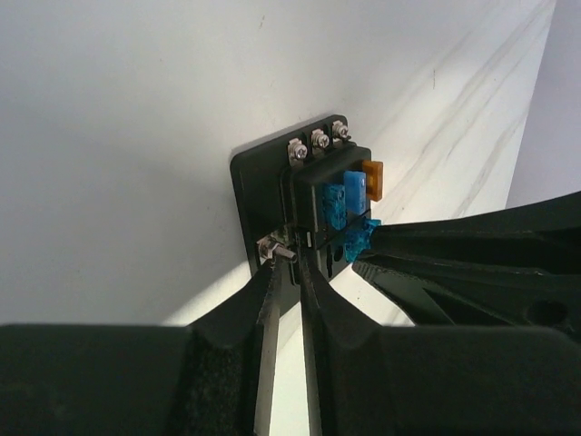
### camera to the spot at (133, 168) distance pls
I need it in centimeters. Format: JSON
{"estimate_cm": 10.6}

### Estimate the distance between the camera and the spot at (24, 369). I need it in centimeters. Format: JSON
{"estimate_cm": 3.1}

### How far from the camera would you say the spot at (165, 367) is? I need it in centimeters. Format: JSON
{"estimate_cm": 3.3}

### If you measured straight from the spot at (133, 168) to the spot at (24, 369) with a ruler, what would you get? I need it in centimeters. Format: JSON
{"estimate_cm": 8.3}

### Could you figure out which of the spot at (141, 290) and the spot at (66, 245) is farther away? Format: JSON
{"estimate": "spot at (141, 290)"}

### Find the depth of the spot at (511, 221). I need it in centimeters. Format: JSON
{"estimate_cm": 12.5}

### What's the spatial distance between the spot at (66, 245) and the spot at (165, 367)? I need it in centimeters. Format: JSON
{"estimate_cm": 8.3}

